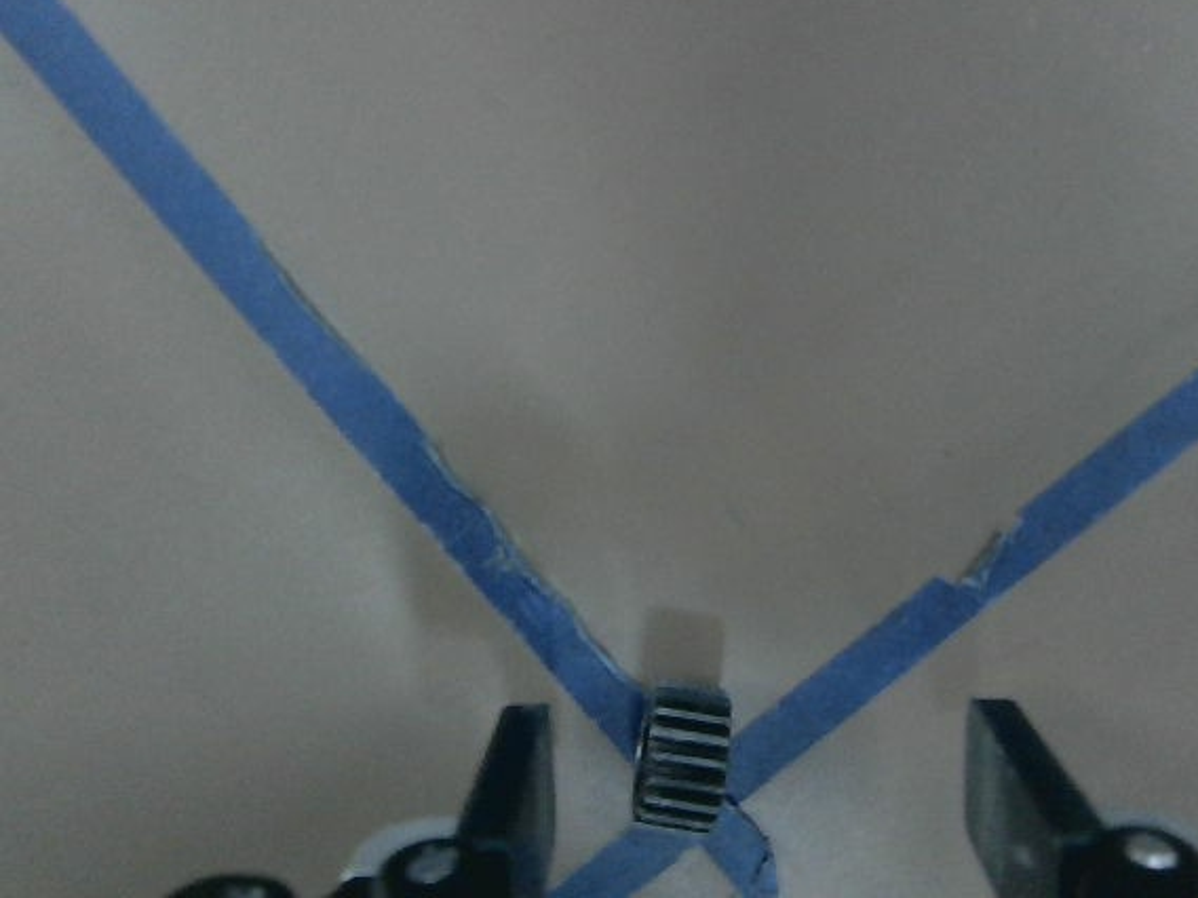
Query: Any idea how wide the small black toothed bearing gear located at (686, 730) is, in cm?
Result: 1.4 cm.
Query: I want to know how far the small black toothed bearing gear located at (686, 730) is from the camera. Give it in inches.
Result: 6.1 in.
